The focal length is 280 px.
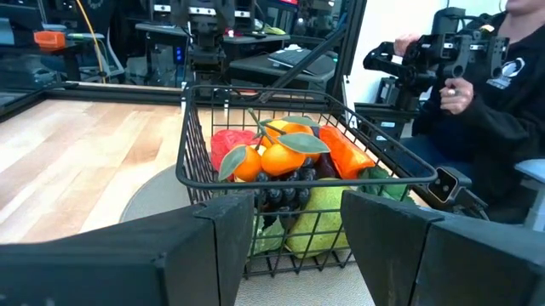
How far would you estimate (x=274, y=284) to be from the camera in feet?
0.881

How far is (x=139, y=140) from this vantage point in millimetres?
519

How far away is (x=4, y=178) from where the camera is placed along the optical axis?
0.370 metres

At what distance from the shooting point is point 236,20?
1.761 feet

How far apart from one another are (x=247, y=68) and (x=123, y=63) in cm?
298.9

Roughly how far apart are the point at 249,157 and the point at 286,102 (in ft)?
1.844

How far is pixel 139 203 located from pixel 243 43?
2.977ft

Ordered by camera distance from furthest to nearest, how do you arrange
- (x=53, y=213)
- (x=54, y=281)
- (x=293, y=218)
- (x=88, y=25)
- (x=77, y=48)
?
1. (x=88, y=25)
2. (x=77, y=48)
3. (x=53, y=213)
4. (x=293, y=218)
5. (x=54, y=281)

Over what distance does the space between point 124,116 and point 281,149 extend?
495mm

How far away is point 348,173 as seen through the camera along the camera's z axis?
0.301 m

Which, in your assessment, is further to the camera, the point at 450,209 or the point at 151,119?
the point at 151,119

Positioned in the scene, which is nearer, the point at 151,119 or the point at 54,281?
the point at 54,281

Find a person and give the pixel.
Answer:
(493, 110)

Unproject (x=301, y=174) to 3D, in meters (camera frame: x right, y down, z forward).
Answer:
(0.030, 0.021, 0.307)

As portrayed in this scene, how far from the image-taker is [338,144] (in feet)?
1.118

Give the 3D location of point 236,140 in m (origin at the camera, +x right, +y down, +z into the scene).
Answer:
(-0.055, -0.022, 0.391)

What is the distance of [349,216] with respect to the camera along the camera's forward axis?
105 millimetres

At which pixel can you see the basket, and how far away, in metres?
[297,161], 0.272 metres

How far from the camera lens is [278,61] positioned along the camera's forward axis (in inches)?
39.33
